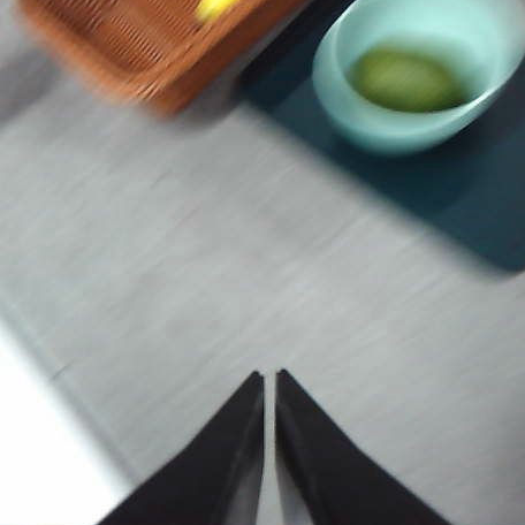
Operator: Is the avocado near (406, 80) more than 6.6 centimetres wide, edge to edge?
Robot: No
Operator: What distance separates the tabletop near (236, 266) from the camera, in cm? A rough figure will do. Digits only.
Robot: 37
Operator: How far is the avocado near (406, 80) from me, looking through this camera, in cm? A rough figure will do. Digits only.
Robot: 34
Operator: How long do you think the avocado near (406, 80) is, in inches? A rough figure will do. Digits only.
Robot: 3
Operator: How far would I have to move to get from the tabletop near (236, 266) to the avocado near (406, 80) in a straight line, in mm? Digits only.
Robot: 168
